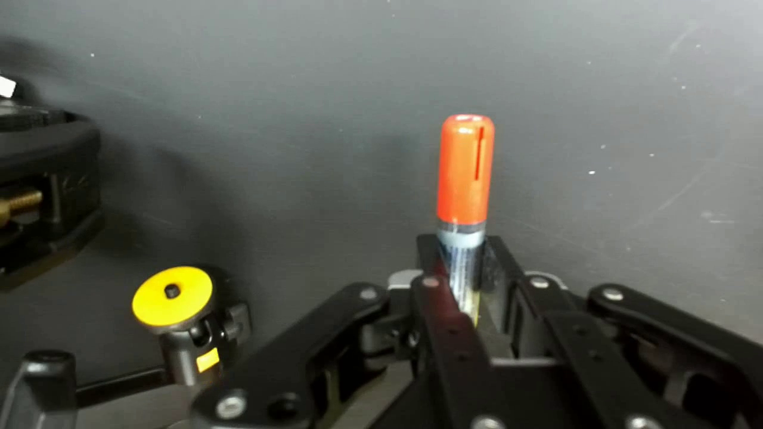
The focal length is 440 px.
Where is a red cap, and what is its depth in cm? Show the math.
Location: (467, 137)
Endpoints: (461, 224), (469, 114)
Apparent span = sqrt((469 - 461)^2 + (224 - 114)^2) = 110 px
True span ≈ 3.8 cm
Depth = focal length * true span / apparent span = 440 * 3.8 / 110 = 15.2 cm
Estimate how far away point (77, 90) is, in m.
0.20
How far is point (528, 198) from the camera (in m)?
0.22
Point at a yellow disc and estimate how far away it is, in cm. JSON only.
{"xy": [160, 310], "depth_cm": 19.3}
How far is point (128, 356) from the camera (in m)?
0.26
